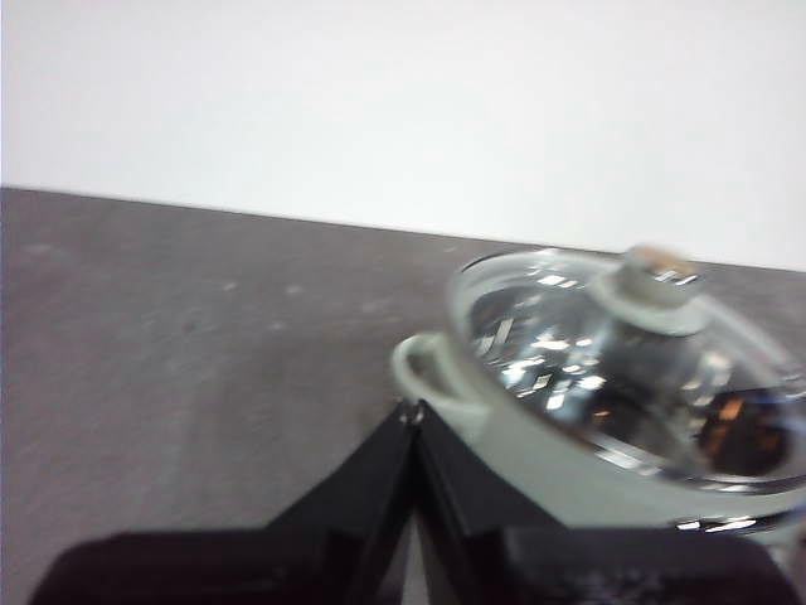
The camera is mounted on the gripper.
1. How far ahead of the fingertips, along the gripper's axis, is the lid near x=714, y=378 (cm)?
25.2cm.
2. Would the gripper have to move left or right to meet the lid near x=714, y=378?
Right.
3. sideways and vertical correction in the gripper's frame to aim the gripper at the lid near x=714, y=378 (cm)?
21.6cm to the right, 12.3cm down.
